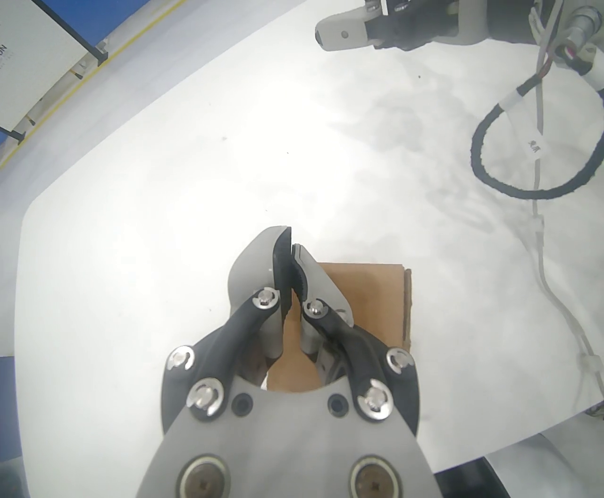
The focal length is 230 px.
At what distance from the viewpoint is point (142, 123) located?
396 millimetres

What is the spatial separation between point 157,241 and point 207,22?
7.773ft

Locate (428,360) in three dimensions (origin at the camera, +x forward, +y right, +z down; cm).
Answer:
(18.2, 11.1, 9.2)

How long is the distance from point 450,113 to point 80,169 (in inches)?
24.77

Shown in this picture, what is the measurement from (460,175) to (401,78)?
0.463ft

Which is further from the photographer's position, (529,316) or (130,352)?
(130,352)

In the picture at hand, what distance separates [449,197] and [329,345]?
199 millimetres

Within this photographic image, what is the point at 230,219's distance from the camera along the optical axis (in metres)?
0.278

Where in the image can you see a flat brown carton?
(373, 302)

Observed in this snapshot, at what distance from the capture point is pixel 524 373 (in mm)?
159

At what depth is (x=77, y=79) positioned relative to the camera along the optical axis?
234.8cm

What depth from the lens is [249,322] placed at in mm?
84

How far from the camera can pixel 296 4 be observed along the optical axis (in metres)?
1.429

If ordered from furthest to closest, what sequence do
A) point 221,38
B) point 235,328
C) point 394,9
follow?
point 221,38
point 394,9
point 235,328

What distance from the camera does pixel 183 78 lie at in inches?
63.24

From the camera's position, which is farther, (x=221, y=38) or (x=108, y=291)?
(x=221, y=38)

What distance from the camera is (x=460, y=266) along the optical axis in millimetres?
191

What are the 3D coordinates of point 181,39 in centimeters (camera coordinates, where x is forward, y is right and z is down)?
(177.6, -94.4, -176.0)
